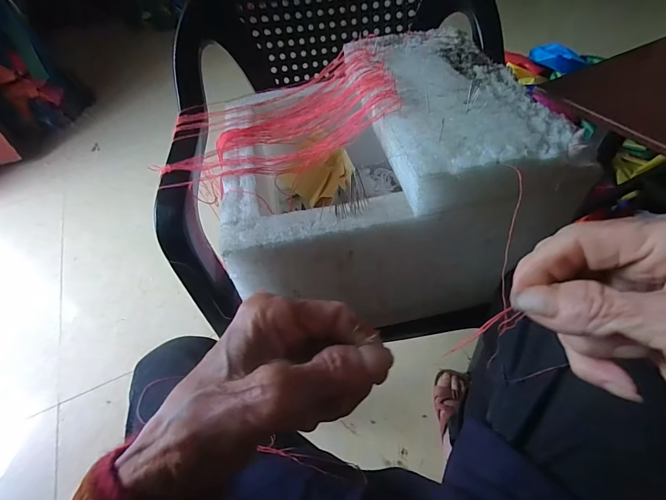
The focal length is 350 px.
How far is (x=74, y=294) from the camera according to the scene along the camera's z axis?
3.019 feet

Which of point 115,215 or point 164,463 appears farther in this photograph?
point 115,215

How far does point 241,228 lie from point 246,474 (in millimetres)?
194

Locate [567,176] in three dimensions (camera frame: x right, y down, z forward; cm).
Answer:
(20.4, -6.3, 30.4)

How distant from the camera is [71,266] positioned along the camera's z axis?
958 mm

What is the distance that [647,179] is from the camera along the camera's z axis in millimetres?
857

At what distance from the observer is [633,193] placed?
876mm

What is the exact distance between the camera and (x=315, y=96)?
0.43m

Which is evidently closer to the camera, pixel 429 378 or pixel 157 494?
pixel 157 494

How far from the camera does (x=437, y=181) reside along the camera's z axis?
28.3cm

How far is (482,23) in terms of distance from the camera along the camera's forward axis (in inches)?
18.99

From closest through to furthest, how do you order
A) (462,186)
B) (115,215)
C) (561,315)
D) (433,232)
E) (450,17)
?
(561,315) → (462,186) → (433,232) → (450,17) → (115,215)

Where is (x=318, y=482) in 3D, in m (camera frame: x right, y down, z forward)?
(-0.010, 0.170, 0.257)

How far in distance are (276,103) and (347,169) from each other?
0.422 feet

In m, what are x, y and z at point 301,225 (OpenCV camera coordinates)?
(-0.028, -0.022, 0.313)

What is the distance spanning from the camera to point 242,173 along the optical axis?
0.37 meters

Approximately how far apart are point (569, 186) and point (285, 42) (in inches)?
16.76

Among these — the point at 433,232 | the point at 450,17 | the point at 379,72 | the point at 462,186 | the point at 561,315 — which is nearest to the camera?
the point at 561,315

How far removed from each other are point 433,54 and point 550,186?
8.65 inches

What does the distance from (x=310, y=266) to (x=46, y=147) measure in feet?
5.53

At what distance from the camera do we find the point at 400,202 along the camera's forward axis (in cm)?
32.1

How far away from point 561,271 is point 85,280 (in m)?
1.10
